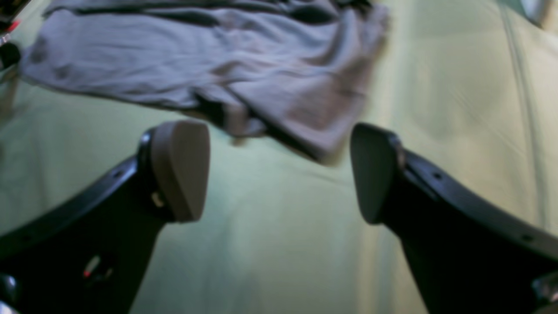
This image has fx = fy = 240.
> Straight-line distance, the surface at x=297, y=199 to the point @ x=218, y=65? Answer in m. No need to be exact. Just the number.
0.22
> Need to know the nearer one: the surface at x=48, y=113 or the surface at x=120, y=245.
surface at x=120, y=245
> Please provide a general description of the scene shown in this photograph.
A crumpled piece of grey-blue fabric lies across a pale greenish surface. Two dark gripper fingers enter from the lower left and lower right, with an open gap between them. The image is somewhat blurred.
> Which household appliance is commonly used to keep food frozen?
A freezer
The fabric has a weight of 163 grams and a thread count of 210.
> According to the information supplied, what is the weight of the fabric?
163 grams
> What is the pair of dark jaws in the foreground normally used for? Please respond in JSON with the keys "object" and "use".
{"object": "gripper jaws", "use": "grasping and holding items"}
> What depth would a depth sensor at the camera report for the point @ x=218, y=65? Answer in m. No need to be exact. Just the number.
0.33
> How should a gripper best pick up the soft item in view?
Pinch a raised fold gently and lift it slowly.
